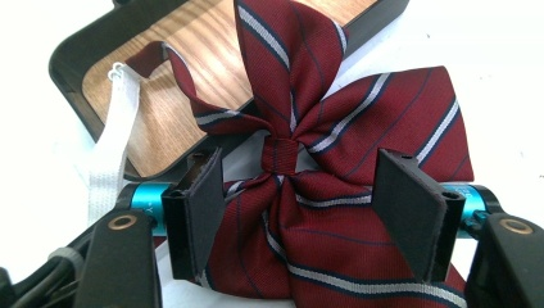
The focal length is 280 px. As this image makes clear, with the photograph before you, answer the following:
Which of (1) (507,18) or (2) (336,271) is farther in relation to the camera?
(1) (507,18)

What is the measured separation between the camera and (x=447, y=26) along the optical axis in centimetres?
16.9

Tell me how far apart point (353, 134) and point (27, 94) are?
0.652 ft

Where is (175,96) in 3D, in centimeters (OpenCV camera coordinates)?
(-5.4, -3.2, 15.4)

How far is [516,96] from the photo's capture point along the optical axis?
151 millimetres

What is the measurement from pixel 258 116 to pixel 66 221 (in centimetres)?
11.6

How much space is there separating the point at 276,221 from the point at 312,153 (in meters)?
0.034

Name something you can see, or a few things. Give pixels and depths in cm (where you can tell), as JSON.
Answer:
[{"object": "tray", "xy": [71, 58], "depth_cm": 15.1}, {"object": "bow tie", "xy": [332, 212]}]

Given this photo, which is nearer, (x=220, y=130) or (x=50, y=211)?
(x=220, y=130)

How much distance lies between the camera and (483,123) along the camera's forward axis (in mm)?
147

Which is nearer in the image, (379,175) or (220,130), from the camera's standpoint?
(379,175)

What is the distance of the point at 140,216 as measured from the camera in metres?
0.065

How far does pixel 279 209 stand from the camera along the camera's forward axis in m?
0.123

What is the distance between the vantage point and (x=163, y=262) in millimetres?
124

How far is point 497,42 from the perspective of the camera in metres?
0.163

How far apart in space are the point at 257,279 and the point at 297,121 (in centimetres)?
7.2

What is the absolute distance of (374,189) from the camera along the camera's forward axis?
0.098 metres

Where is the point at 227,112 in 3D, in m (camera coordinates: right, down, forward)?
(-0.018, -0.017, 0.113)
